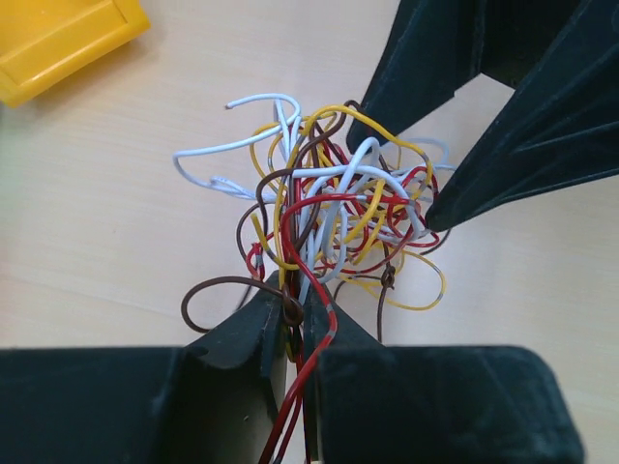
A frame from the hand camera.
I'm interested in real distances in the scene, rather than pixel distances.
Query: How far from pixel <362, 319> is pixel <380, 375>? Tell me briefly.
Result: About 237 mm, straight-line.
Query: Okay, pixel <303, 71> versus pixel <380, 375>: which one's closer to the camera? Tell me briefly.
Result: Pixel <380, 375>.
Query: Who is nearer to the camera, pixel <586, 398> or pixel <482, 25>? Tell me briefly.
Result: Pixel <482, 25>, by the look of it.
